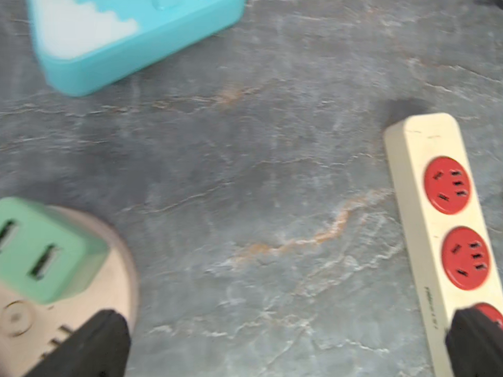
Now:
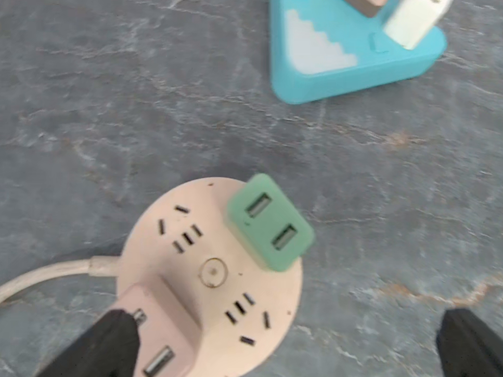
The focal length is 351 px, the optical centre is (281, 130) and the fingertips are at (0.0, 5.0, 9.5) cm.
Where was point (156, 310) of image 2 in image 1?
out of view
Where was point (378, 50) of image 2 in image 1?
[163, 6]
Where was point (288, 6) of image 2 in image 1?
out of view
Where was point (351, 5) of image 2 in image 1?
out of view
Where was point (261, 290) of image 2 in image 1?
[81, 314]
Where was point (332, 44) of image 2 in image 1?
[103, 14]
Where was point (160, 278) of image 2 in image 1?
out of view
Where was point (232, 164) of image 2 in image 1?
[37, 183]
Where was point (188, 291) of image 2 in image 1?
out of view
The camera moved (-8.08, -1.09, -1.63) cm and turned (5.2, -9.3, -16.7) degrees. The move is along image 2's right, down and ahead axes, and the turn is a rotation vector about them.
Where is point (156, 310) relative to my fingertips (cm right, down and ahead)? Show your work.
In image 1: out of view, so can't triangulate
Estimated depth: about 14.6 cm
Right of the camera: about -5.2 cm
Down from the camera: about 7.1 cm
Offset = (right, down, depth) - fingertips = (-5.2, 7.1, 14.6) - (0.0, 5.0, 9.5) = (-5.2, 2.1, 5.1) cm
Between the fingers? no
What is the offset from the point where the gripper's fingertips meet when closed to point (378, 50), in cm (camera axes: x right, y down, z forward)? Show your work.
In image 1: (163, 6)
Lens distortion: small
Without the rotation = (163, 6) rotated by (-5.2, 9.3, 16.7) degrees = (259, 25)
Disparity in x = 259 - 378 = -119 px
Pixels from centre = 259 - 281 = -22 px
Depth = (focal length * move right - pixels from centre * move ahead) / disparity = (351 * (-8.08) - (-22) * (-1.63)) / (-119) = (-2836.08 - 35.86) / (-119) = -2871.94 / (-119) = 24.1 cm
Right of the camera: about 6.7 cm
Down from the camera: about -5.2 cm
Offset = (right, down, depth) - fingertips = (6.7, -5.2, 24.1) - (0.0, 5.0, 9.5) = (6.7, -10.2, 14.6) cm
Between the fingers? no
